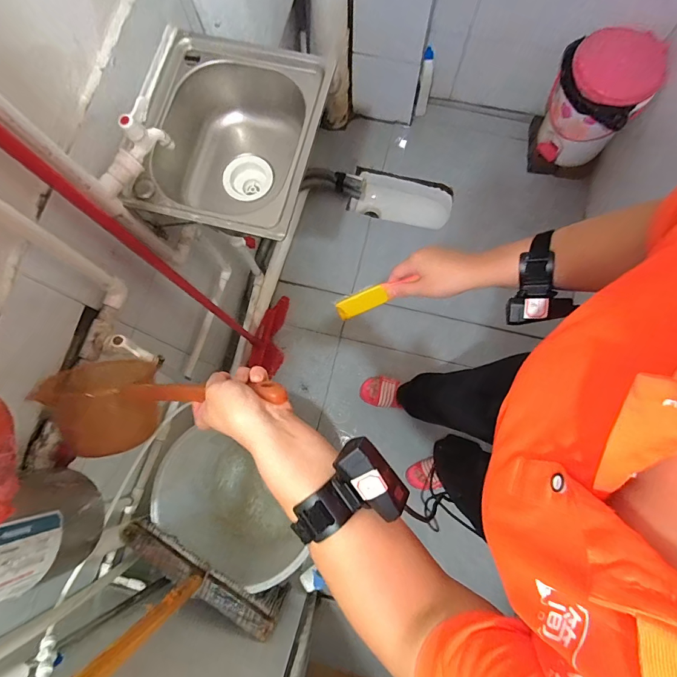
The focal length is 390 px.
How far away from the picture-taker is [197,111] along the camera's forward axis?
0.82 m

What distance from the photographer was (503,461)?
28.9 cm

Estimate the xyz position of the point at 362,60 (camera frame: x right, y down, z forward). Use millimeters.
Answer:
(86, -966, 1415)

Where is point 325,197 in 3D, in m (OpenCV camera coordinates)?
(-0.047, -0.535, 1.523)

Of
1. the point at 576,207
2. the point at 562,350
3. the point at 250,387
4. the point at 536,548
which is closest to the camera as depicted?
the point at 536,548

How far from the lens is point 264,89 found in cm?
79.8

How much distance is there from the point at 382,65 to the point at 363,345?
3.265ft

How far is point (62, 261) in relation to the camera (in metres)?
0.61

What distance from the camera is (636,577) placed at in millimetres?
140

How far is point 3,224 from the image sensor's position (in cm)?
50.8

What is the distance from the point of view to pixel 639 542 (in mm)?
153

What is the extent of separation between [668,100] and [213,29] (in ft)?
4.29

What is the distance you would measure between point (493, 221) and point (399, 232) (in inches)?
16.01

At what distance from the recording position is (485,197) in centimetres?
160.9

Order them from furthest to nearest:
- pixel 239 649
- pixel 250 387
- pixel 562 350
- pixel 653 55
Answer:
pixel 653 55 > pixel 239 649 > pixel 250 387 > pixel 562 350

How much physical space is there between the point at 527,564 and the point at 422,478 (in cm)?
112.0

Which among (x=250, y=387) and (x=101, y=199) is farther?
(x=101, y=199)

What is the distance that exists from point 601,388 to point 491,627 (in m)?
0.18

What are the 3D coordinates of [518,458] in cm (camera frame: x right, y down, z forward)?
(13.0, 8.7, 27.3)

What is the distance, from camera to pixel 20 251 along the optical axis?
567 mm

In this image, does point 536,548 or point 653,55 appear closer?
point 536,548

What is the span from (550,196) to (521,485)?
163.1 cm

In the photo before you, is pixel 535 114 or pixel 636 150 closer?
pixel 636 150
